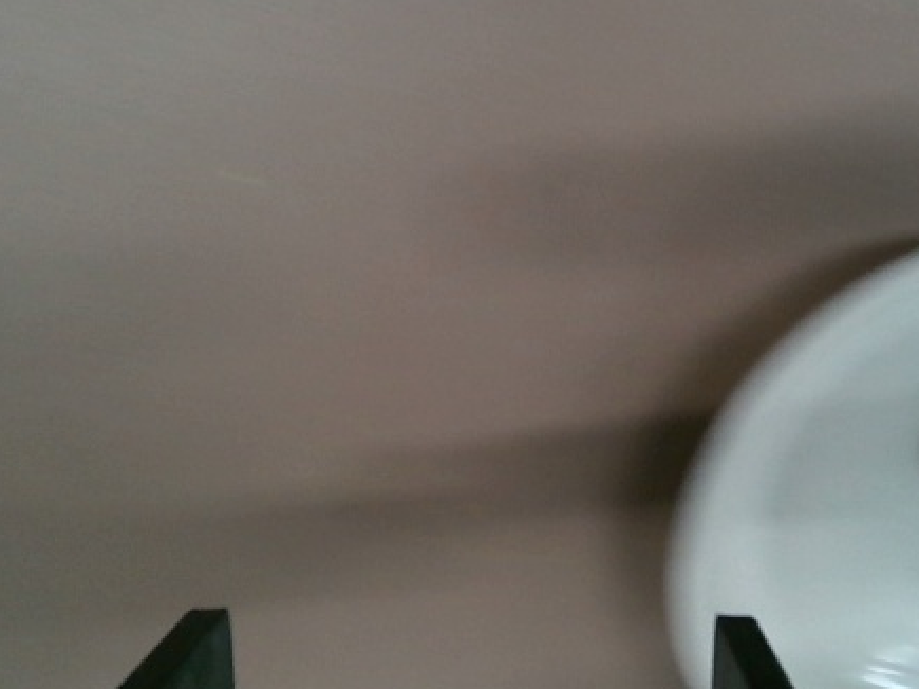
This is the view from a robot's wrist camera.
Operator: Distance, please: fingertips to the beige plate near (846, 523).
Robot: Estimated at 13.8 cm.
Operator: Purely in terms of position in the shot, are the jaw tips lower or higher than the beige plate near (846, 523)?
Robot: The jaw tips are lower in the shot.
